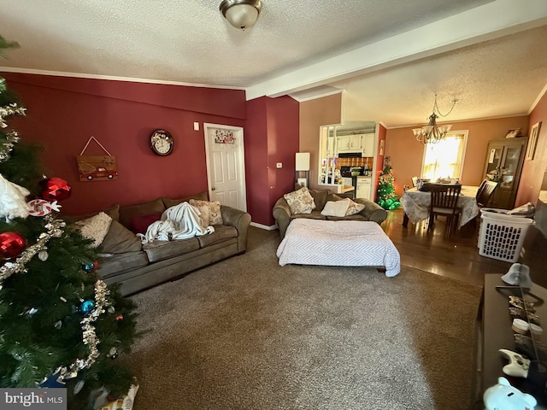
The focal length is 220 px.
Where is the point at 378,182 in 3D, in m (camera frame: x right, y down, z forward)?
(3.10, -0.67, 6.45)

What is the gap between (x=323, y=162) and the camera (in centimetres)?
466

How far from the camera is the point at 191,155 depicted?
3.69m

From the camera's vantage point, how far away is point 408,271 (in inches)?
107

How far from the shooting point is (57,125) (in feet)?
8.29

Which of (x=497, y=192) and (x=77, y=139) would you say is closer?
(x=77, y=139)

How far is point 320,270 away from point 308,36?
262cm

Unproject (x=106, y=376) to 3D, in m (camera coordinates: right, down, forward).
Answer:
(-0.84, 0.86, 1.10)

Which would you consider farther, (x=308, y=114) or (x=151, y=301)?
(x=308, y=114)

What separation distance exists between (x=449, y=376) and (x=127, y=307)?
2065 millimetres

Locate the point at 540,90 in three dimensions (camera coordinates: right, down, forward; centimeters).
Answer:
(445, -190, 364)

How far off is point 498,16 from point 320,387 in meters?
3.11

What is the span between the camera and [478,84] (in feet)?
11.0

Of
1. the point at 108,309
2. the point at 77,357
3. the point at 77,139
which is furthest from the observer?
the point at 77,139

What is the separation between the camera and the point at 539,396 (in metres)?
0.87

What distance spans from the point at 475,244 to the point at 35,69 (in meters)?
6.24

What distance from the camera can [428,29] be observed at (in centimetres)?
208

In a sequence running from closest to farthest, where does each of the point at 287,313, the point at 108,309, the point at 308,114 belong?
the point at 108,309 < the point at 287,313 < the point at 308,114

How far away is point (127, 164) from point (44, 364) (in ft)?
9.35

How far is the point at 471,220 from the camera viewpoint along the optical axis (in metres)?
4.29

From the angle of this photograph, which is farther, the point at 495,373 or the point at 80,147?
the point at 80,147

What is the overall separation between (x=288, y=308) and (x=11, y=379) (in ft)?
5.67

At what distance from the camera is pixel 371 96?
4.18 m
